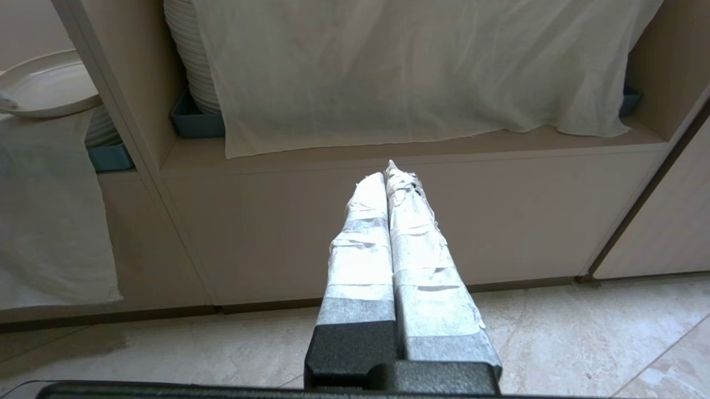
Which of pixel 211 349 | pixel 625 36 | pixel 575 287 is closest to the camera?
pixel 625 36

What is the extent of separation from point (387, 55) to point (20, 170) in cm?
55.1

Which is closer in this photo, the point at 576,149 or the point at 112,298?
the point at 576,149

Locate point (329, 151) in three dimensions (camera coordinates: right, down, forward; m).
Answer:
(-0.042, -0.080, 0.566)

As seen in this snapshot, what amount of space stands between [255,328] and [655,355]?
0.834 meters

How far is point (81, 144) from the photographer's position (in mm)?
494

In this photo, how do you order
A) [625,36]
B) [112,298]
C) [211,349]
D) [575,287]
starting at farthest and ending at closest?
[575,287], [211,349], [112,298], [625,36]

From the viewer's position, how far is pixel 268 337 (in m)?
0.766

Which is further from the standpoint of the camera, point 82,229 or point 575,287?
point 575,287

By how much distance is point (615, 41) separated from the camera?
0.533 metres

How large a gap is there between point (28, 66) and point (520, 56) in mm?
811

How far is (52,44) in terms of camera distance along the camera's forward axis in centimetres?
73.4

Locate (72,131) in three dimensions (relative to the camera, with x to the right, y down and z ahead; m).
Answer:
(-0.391, -0.098, 0.490)

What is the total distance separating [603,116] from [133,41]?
719mm

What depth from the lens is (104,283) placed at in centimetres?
60.7

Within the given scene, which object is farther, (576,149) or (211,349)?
(211,349)

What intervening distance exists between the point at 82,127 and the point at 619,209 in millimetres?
909

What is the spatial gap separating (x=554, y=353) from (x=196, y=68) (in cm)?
84.9

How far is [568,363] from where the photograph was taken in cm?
70.9

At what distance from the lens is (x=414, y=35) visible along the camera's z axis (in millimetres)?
520

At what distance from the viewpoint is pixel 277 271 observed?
709 millimetres

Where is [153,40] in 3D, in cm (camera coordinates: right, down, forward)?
(-30.2, -24.2, 53.0)

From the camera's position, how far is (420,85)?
0.559 metres
